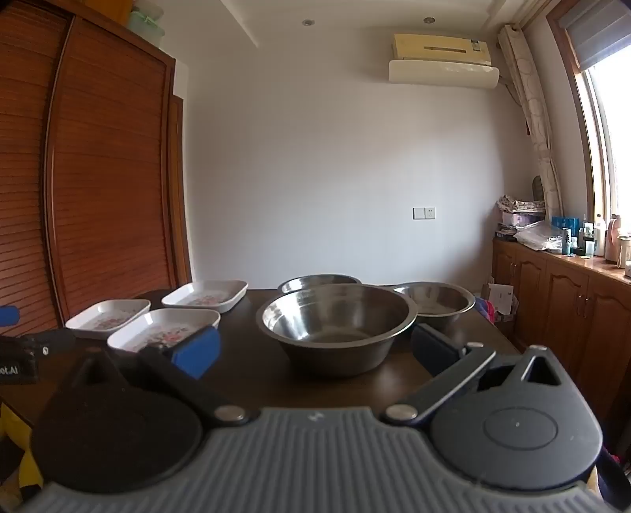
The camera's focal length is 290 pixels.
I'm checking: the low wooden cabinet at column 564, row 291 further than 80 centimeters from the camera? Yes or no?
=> yes
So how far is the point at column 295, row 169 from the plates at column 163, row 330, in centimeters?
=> 190.3 centimeters
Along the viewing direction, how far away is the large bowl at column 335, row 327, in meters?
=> 0.358 meters
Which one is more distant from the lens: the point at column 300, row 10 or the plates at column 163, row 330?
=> the point at column 300, row 10
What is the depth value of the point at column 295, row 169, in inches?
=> 83.2 inches
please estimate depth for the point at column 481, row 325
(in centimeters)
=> 33.9 centimeters
